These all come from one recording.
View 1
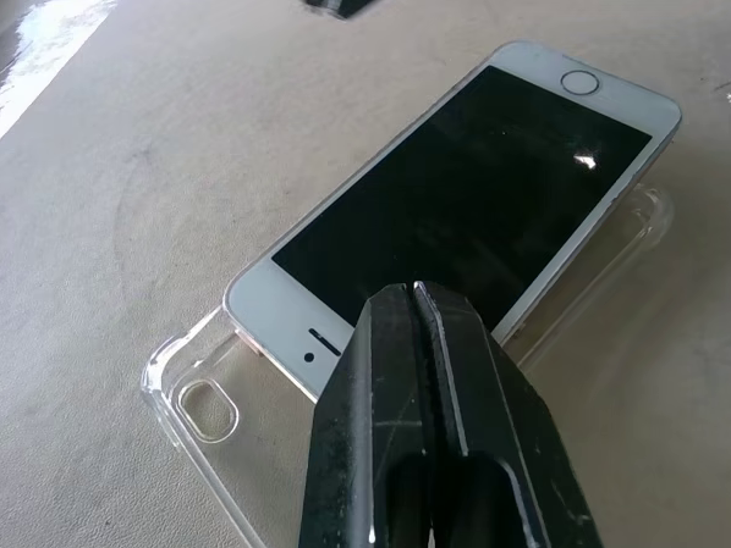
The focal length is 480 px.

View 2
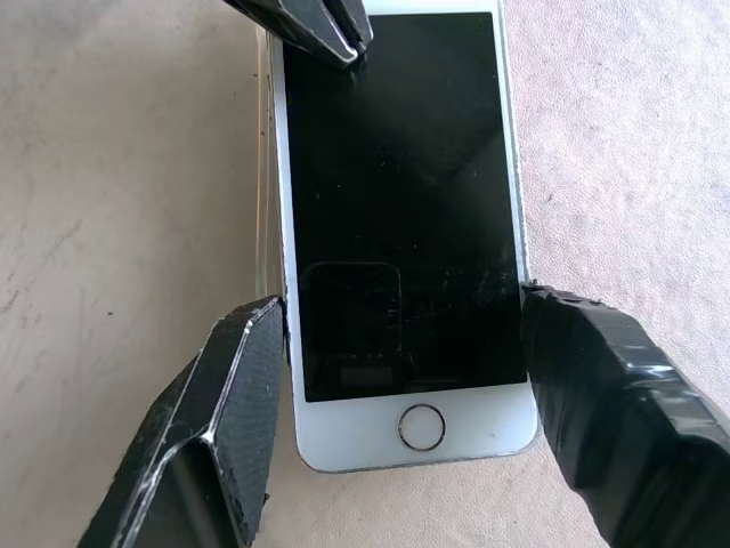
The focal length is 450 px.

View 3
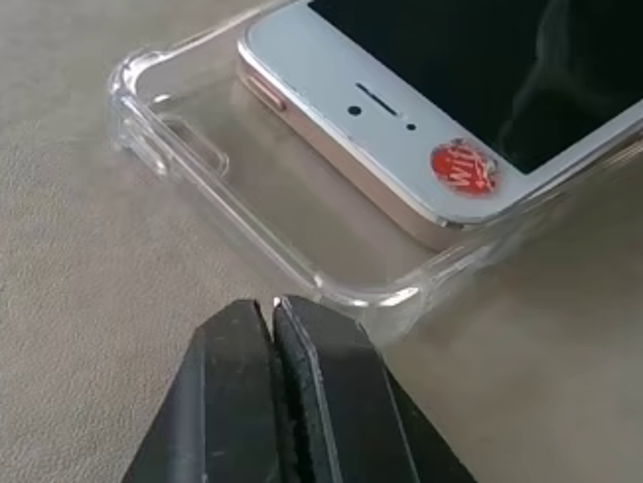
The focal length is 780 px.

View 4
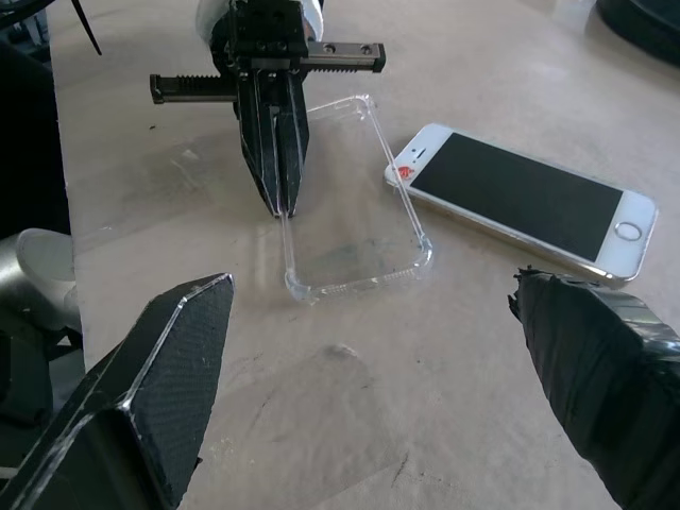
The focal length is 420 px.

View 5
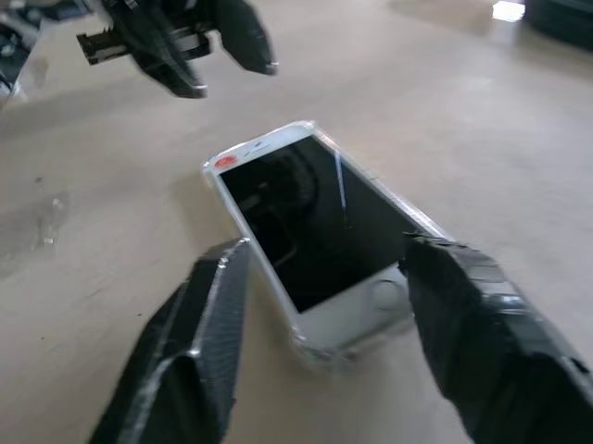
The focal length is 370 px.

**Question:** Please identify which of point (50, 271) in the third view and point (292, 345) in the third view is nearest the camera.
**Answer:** point (292, 345) in the third view

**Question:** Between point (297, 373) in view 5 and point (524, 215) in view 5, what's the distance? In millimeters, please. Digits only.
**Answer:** 99

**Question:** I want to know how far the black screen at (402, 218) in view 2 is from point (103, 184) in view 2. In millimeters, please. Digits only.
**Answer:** 86

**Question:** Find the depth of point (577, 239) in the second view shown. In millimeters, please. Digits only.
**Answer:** 127

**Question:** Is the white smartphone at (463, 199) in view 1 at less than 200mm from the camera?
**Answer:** Yes

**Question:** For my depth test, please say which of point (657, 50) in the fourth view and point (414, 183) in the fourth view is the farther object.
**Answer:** point (657, 50) in the fourth view

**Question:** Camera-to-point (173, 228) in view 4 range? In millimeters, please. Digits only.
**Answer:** 216

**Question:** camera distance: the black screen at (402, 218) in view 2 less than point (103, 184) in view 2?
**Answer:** Yes

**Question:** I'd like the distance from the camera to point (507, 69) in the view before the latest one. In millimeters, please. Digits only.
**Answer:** 286

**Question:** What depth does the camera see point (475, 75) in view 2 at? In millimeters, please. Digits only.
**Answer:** 104

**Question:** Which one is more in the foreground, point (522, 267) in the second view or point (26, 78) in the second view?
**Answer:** point (522, 267) in the second view

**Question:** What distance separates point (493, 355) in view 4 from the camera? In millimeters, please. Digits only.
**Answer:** 161

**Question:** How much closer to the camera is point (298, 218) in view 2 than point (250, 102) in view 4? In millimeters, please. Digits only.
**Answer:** 107

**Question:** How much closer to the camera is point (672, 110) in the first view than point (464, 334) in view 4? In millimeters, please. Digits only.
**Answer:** 34

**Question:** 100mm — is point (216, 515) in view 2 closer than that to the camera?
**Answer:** Yes

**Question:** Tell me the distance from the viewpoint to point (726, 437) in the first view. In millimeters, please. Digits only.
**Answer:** 94

